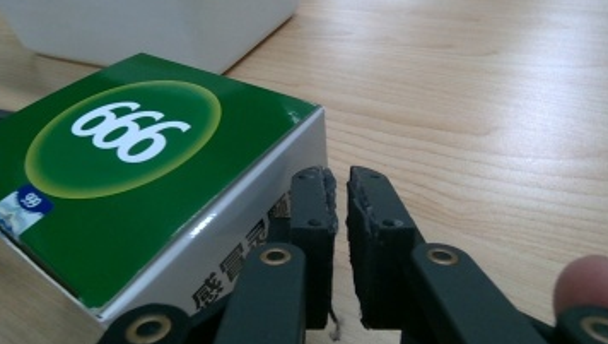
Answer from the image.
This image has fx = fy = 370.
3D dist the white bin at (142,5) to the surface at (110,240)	21 centimetres.
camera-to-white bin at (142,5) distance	24 centimetres.
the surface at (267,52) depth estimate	31 centimetres.
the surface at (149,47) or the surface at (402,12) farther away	The surface at (402,12).
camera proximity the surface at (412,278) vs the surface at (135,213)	The surface at (412,278).
